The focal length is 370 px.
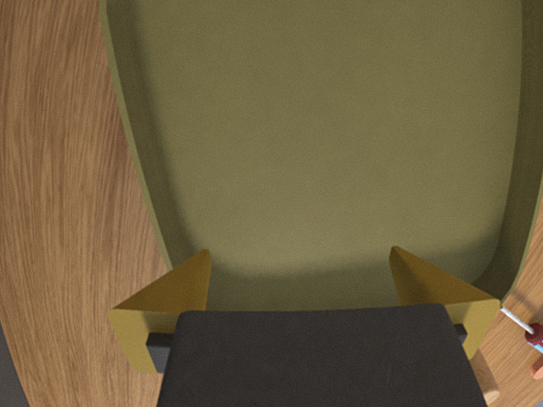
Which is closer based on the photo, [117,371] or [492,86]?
[492,86]

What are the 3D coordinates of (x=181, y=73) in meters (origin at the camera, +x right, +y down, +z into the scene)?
(-0.050, -0.071, 0.188)

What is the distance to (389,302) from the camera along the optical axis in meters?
0.266

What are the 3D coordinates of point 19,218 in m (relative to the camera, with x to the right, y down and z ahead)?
(-0.194, 0.011, 0.236)

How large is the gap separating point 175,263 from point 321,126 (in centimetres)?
11.7

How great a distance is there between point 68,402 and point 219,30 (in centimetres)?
44.5

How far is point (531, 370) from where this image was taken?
331 millimetres

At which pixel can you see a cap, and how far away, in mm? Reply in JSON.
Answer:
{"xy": [542, 367], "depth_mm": 317}

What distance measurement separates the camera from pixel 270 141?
207 millimetres

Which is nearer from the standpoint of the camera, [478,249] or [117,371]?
[478,249]

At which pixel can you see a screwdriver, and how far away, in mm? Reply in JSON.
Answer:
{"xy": [538, 336], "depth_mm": 276}

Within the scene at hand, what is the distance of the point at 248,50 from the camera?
183 millimetres

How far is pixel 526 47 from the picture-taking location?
0.170 m

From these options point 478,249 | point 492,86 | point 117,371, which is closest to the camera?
point 492,86

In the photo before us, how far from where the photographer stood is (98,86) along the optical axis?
19.3cm

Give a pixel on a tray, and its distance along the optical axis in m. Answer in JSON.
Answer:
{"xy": [338, 139], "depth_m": 0.206}

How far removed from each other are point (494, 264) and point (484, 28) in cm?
17.3

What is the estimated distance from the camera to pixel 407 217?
23.1 centimetres

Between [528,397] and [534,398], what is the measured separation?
0.022 metres

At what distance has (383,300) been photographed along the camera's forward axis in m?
0.265
